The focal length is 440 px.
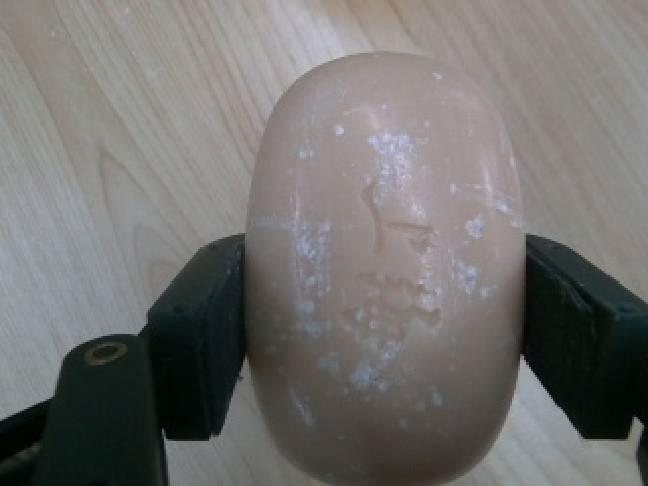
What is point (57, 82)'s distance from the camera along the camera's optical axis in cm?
17.4

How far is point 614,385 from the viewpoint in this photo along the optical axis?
0.211 ft

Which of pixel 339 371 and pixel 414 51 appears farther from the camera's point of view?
pixel 414 51

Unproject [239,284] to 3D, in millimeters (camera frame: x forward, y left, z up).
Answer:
(81, 15, -8)

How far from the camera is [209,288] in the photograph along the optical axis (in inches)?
2.75

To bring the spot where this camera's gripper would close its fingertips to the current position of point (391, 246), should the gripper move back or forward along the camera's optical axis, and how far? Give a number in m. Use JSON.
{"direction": "back", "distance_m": 0.043}

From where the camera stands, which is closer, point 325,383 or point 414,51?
point 325,383

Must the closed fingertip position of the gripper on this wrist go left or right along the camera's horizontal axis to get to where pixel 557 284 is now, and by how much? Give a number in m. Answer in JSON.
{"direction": "right", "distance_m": 0.025}

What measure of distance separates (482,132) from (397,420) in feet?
0.164

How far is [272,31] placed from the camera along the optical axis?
0.175 meters

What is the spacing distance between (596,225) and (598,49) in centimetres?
7.3

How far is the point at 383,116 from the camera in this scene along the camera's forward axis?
72 millimetres

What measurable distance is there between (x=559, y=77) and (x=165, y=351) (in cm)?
17.8

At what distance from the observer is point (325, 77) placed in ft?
0.254

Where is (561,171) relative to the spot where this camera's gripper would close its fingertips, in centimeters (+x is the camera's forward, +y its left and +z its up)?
(5.5, -7.9, 3.5)

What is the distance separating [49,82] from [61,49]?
14 mm

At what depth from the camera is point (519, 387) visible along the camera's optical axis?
0.519ft

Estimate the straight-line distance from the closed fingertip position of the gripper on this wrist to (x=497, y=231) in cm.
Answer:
4.3

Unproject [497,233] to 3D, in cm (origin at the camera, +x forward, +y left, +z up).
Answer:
(7.2, -2.9, 0.2)

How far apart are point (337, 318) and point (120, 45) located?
16.1 centimetres

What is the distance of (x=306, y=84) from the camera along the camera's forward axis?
0.079m

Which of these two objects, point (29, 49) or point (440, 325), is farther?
point (29, 49)

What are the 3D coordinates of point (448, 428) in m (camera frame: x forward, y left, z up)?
(0.070, -0.020, -0.030)

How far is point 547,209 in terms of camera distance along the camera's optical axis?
0.166m

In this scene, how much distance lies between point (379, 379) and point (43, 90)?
0.176m
